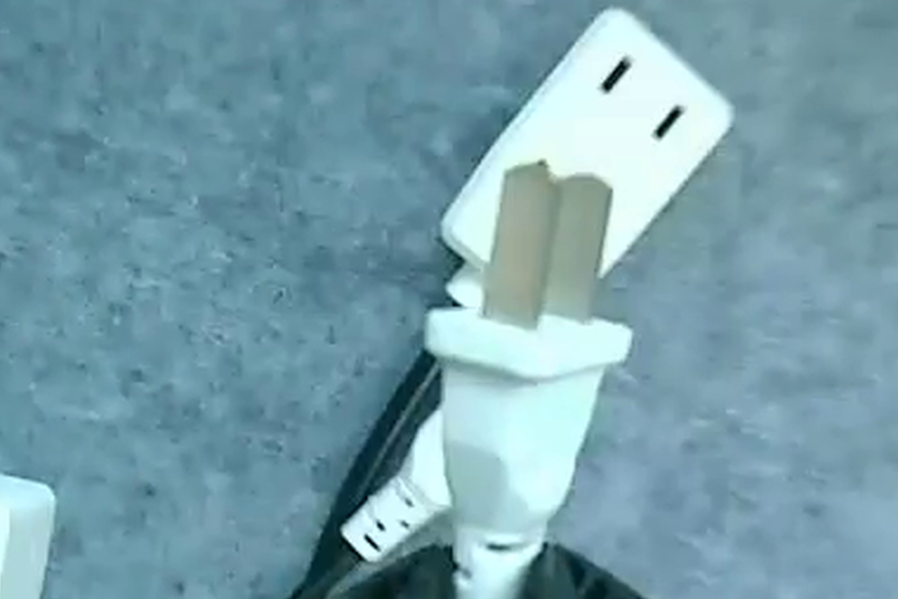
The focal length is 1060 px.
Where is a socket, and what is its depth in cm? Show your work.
Position in the image: (597, 135)
Opposite edges: (518, 114), (651, 223)
Apparent size = sqrt((651 - 518)^2 + (223 - 114)^2) = 172 px
True size: about 2.8 cm
Depth = focal length * true size / apparent size = 1060 * 2.8 / 172 = 17.3 cm
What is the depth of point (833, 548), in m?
0.204
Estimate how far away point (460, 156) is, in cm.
19.3
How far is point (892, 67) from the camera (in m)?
0.191
